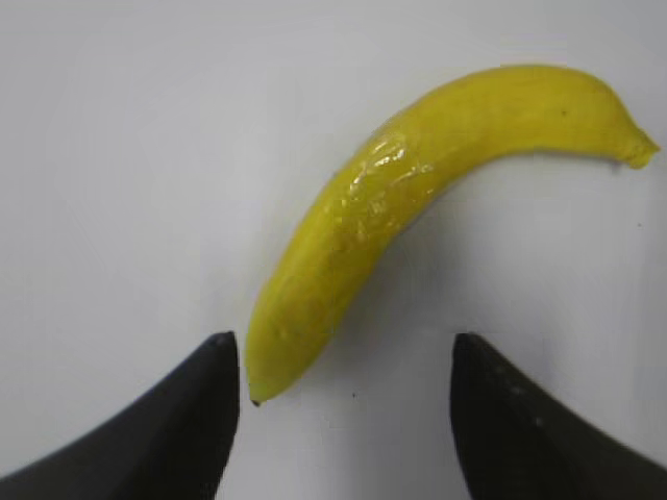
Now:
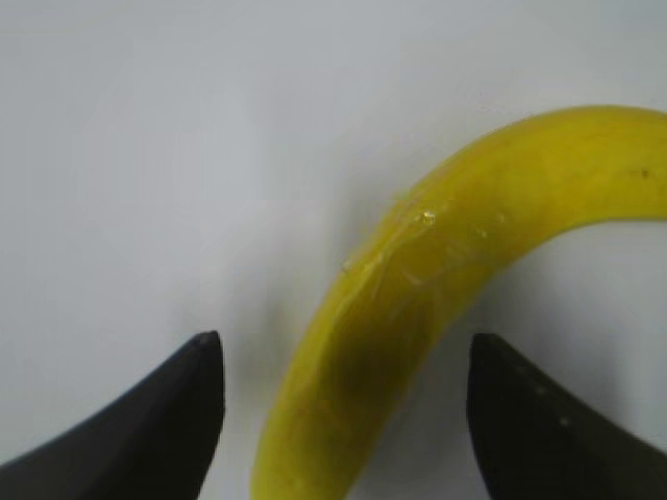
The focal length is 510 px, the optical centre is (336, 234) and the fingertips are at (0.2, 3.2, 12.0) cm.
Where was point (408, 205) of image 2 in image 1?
[379, 135]
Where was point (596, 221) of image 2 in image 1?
[525, 148]
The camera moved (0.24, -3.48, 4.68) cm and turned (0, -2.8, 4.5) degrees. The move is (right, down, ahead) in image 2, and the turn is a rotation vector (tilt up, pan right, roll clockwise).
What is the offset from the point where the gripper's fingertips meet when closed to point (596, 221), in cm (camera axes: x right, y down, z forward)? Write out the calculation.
Match in image 1: (525, 148)
Lens distortion: small
Corrected for the turn = (525, 148) rotated by (0, 2.8, -4.5) degrees = (546, 131)
Disparity in y = 131 - 221 = -90 px
Pixels from centre = 131 - 234 = -103 px
Depth = (focal length * move down - pixels from centre * move ahead) / disparity = (510 * (-3.48) - (-103) * 4.68) / (-90) = (-1774.8 - (-482.04)) / (-90) = -1292.76 / (-90) = 14.4 cm
Right of the camera = (x - centre x) * depth / focal length = (596 - 336) * 14.4 / 510 = 7.3 cm
Down from the camera = (y - centre y) * depth / focal length = (221 - 234) * 14.4 / 510 = -0.4 cm
Offset = (right, down, depth) - fingertips = (7.3, -0.4, 14.4) - (0.2, 3.2, 12.0) = (7.1, -3.6, 2.4) cm
Between the fingers? no
